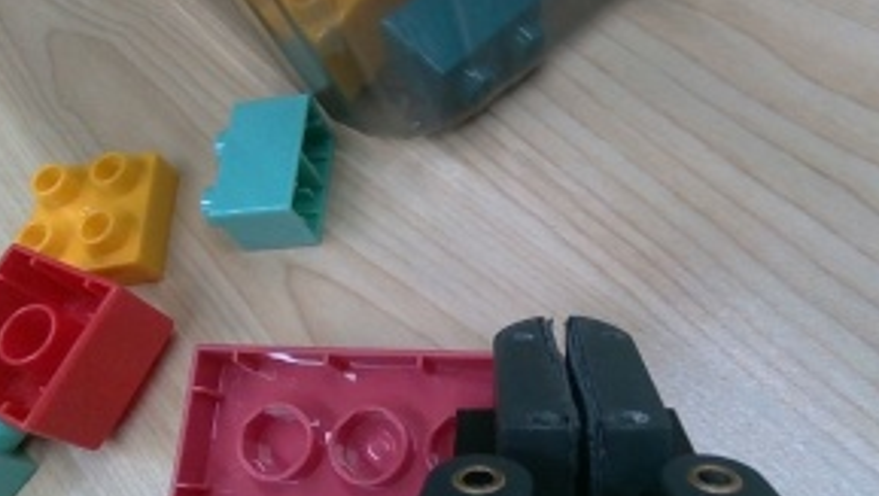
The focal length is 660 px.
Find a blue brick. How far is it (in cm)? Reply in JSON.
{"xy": [275, 147], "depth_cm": 14.5}
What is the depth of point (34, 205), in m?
0.159
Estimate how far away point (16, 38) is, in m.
0.202
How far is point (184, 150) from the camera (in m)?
0.171
